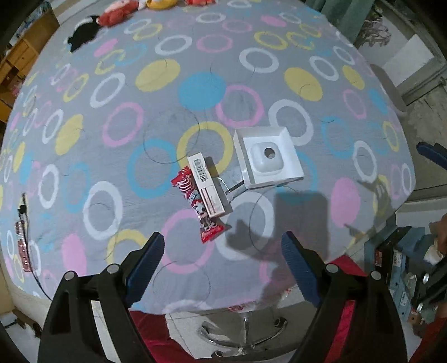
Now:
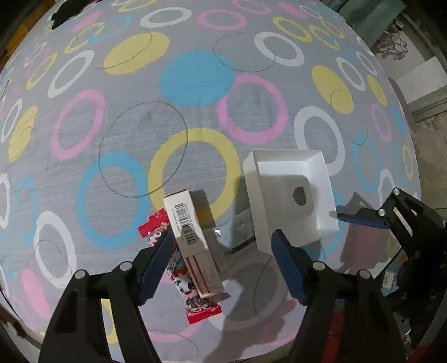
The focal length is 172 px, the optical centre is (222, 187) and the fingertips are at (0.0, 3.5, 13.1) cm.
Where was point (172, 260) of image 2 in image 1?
[192, 194]
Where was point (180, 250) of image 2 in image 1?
[197, 187]
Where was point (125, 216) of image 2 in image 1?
[162, 175]
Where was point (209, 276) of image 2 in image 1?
[214, 200]
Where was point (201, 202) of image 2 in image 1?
[210, 164]
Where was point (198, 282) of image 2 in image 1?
[208, 206]
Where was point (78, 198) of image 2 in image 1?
[128, 168]
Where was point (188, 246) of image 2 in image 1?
[202, 182]
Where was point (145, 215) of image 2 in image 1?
[175, 172]
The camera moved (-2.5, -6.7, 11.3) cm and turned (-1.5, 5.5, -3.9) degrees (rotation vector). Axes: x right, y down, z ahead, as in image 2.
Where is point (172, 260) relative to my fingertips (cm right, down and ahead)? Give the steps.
In image 1: (192, 194)
Lens distortion: too large to triangulate
Depth ≈ 14.4 cm
Right of the camera ≈ -4.6 cm
Down from the camera ≈ 6.7 cm
Offset = (right, down, depth) - fingertips = (-4.6, 6.7, 14.4) - (0.0, 3.5, 13.1) = (-4.6, 3.2, 1.3) cm
Between the fingers? no
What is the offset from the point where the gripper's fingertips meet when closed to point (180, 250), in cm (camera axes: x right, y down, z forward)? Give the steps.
In image 1: (197, 187)
Lens distortion: small
With the camera's turn undone = (197, 187) rotated by (1.5, -5.5, 3.9) degrees = (180, 180)
Disparity in y = 180 - 250 = -70 px
Pixels from centre = 180 - 187 = -7 px
Depth = (focal length * move down - pixels from centre * move ahead) / disparity = (172 * (-6.7) - (-7) * 11.3) / (-70) = (-1152.4 - (-79.1)) / (-70) = -1073.3 / (-70) = 15.3 cm
Right of the camera ≈ -4.0 cm
Down from the camera ≈ 6.0 cm
Offset = (right, down, depth) - fingertips = (-4.0, 6.0, 15.3) - (0.0, 3.5, 13.1) = (-4.0, 2.5, 2.2) cm
Between the fingers? no
